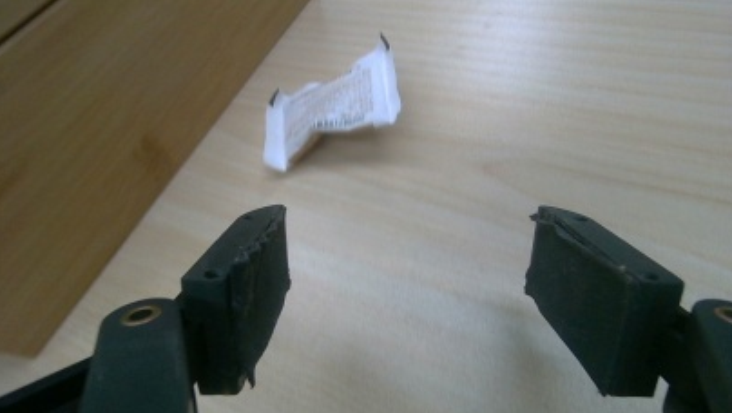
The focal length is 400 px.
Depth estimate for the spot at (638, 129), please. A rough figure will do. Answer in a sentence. In camera coordinates, the spot at (638, 129) has a depth of 6 inches.
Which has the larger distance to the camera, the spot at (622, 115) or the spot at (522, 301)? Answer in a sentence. Comparing the spot at (622, 115) with the spot at (522, 301), the object at greater depth is the spot at (622, 115).
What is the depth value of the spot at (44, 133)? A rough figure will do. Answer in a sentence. The spot at (44, 133) is at a depth of 5 inches.
